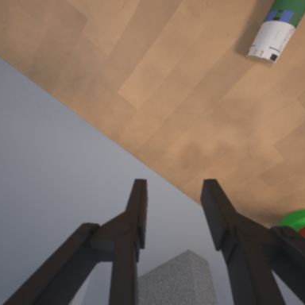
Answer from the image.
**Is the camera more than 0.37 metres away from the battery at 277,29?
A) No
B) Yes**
A

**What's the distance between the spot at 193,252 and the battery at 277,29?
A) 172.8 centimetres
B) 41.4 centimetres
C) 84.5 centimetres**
A

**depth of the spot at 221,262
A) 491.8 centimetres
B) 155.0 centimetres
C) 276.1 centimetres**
B

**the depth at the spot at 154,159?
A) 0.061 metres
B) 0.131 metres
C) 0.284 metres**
C

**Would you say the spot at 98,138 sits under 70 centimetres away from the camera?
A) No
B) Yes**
A

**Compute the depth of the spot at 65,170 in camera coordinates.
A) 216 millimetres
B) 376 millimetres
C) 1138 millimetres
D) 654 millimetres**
C

